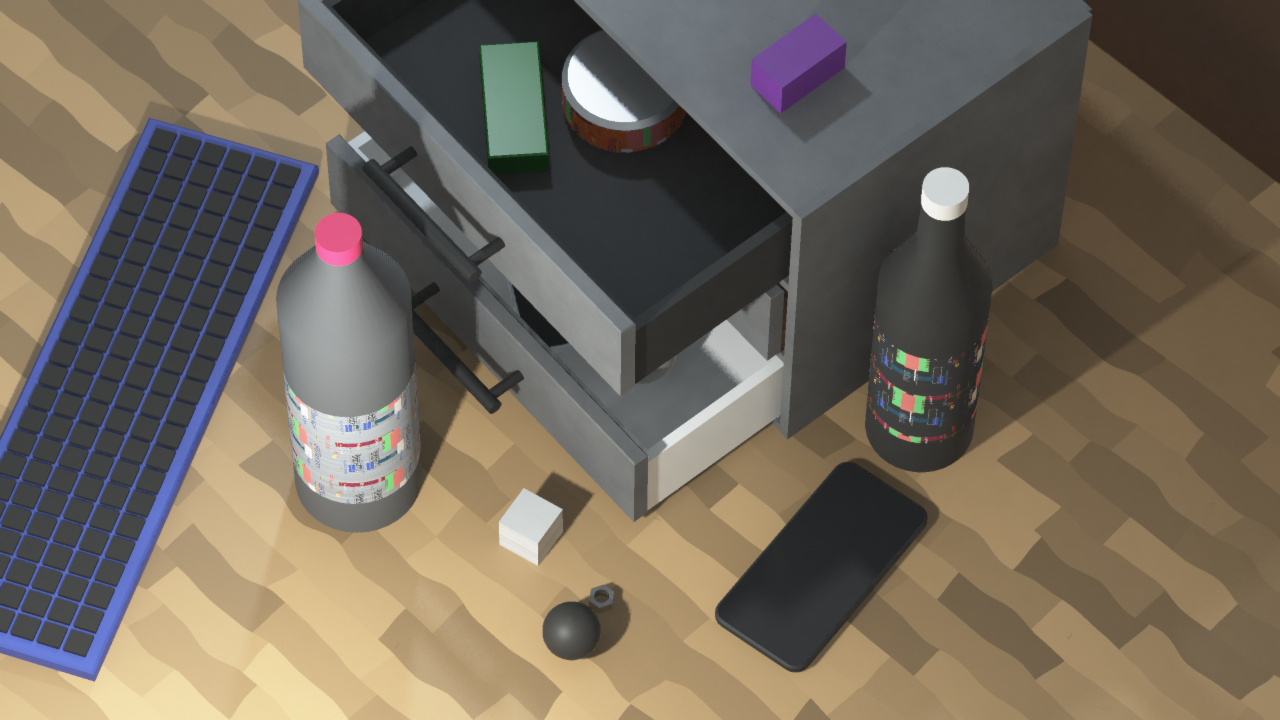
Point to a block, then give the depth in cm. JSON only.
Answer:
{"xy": [798, 63], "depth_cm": 316.4}

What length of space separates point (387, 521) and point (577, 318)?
0.862 ft

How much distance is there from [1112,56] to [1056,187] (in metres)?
0.34

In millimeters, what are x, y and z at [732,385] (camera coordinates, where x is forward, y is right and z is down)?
(3384, 64, 18)

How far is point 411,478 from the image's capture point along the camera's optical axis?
10.873 ft

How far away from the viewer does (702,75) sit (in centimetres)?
319.4

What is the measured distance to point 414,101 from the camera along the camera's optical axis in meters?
3.19

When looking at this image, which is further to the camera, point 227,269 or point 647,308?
point 227,269

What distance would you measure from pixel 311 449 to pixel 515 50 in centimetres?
30.3

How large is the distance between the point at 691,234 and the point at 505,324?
0.16 metres

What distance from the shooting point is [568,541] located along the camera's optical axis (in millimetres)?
3331

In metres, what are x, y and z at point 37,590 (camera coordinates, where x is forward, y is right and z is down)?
(3.292, -0.409, 0.156)

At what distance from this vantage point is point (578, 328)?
10.366 ft

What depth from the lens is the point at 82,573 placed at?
3.30m

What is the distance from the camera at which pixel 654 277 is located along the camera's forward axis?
321.5 cm

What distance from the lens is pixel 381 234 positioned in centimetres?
341.1

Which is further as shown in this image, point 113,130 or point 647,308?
point 113,130
